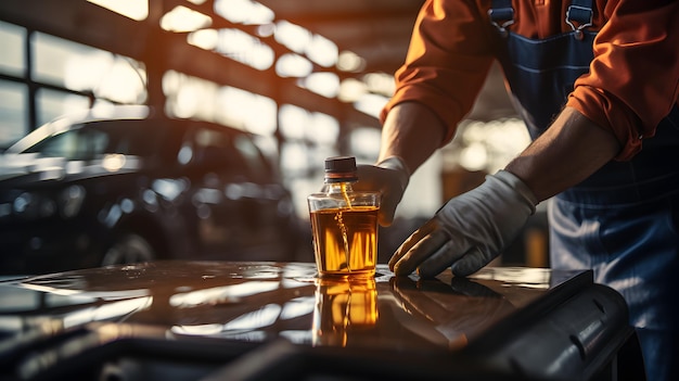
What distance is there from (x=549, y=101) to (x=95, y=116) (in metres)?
3.21

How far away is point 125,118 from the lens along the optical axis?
4.05 metres

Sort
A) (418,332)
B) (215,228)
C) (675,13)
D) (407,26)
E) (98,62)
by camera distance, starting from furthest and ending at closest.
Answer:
(407,26)
(98,62)
(215,228)
(675,13)
(418,332)

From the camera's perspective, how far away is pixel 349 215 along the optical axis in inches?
35.2

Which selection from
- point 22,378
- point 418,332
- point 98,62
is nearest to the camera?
point 22,378

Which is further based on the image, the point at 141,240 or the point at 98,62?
the point at 98,62

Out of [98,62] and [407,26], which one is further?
[407,26]

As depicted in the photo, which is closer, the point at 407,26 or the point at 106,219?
the point at 106,219

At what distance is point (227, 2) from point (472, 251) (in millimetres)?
7187

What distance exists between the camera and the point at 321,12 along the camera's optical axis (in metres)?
8.36

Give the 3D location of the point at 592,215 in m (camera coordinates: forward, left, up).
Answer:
(1.32, -0.51, -0.05)

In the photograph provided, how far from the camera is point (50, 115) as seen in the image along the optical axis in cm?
494

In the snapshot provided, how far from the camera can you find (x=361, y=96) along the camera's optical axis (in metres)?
11.5

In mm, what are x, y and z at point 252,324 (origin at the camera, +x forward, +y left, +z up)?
(540, 72, -110)

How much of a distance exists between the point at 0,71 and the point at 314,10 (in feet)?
15.2

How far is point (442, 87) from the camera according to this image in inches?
54.2

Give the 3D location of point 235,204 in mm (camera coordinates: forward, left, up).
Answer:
(4656, 734, -100)

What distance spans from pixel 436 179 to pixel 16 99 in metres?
9.30

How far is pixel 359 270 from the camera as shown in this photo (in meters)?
0.91

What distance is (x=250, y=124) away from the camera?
9172 mm

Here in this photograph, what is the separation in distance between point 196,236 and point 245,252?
760mm

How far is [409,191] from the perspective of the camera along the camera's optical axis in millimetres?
12391

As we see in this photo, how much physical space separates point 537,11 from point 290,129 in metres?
9.05
